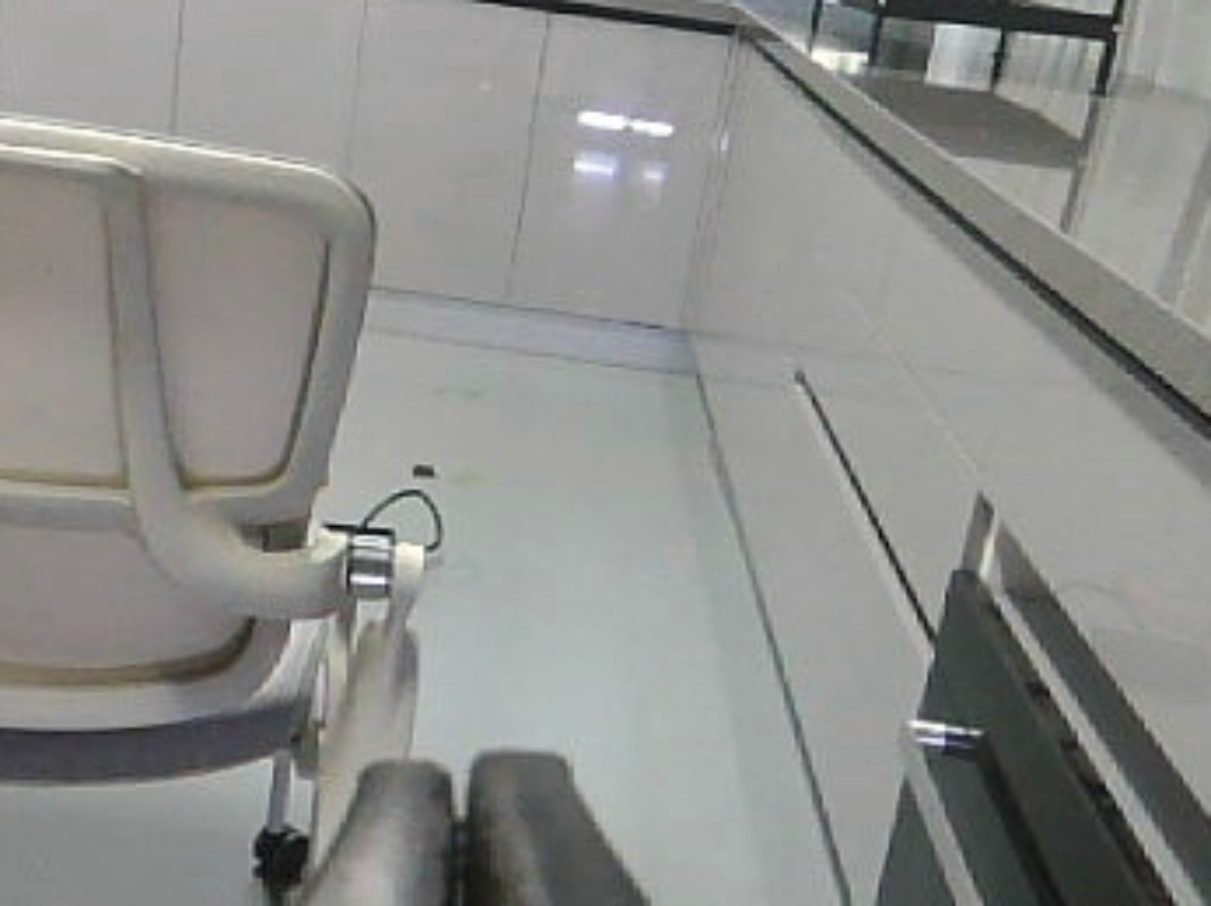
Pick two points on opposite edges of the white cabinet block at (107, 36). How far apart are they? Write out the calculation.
Actual span ≈ 38.4 cm
Edge pixels: (1, 25), (175, 44)
Span in the image = √((175 - 1)² + (44 - 25)²) = 175 px
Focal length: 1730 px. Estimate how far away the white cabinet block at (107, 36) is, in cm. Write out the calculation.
Distance = focal length · actual span / span in the image = 1730 · 38.4 / 175 = 379.6 cm
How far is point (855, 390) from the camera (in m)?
2.043
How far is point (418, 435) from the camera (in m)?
3.301
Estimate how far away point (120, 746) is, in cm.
121.9
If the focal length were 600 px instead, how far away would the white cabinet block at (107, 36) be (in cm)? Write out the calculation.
Distance = focal length · actual span / span in the image = 600 · 38.4 / 175 = 131.7 cm
